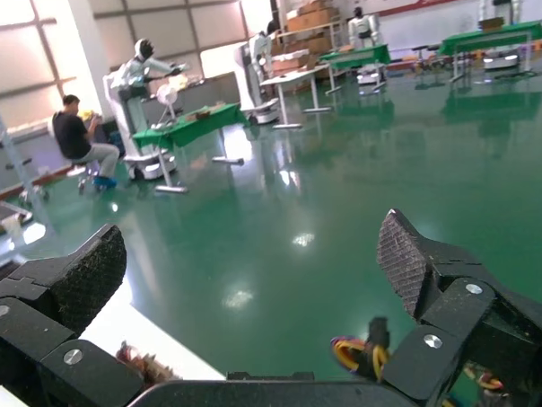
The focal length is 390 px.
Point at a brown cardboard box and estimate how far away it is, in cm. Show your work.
Position in the image: (318, 18)
Endpoints: (288, 26), (337, 13)
Size in pixels = √((337 − 288)² + (26 − 13)²) = 51 px
True size ≈ 87.7 cm
Depth = focal length × true size ÷ size in pixels = 390 × 87.7 ÷ 51 = 670.6 cm
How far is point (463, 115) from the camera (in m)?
3.95
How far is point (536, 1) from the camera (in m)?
5.49
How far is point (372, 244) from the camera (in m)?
2.25
